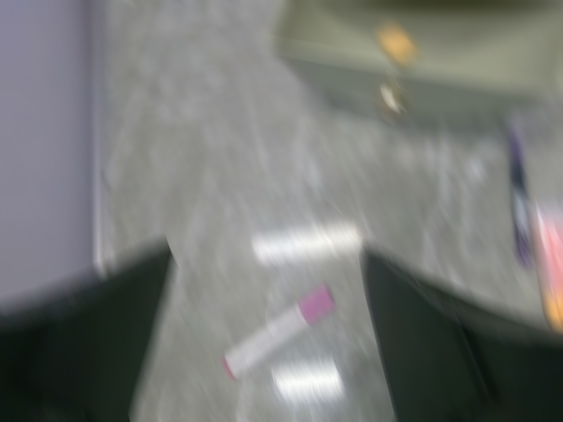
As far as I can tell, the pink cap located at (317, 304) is 0.321 m from the camera.
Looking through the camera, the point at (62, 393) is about 0.076 m away.
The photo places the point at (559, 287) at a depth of 0.271 m.
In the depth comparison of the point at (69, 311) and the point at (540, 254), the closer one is the point at (69, 311).
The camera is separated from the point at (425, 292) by 0.093 m.
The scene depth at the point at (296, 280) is 0.335 m.
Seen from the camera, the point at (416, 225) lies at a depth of 0.319 m.
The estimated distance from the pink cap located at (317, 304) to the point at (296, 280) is 0.031 m.
